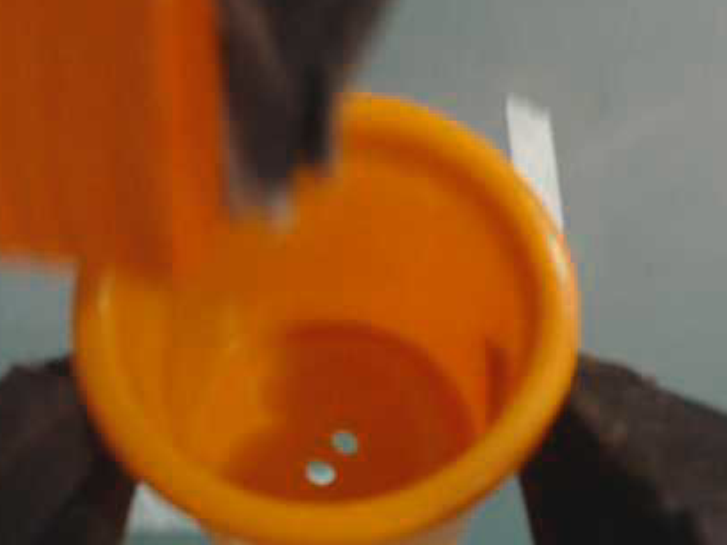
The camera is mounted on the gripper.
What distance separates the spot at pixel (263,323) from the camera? 15.8 cm
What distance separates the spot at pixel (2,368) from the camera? 27.9 cm
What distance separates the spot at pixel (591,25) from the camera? 33.3 cm
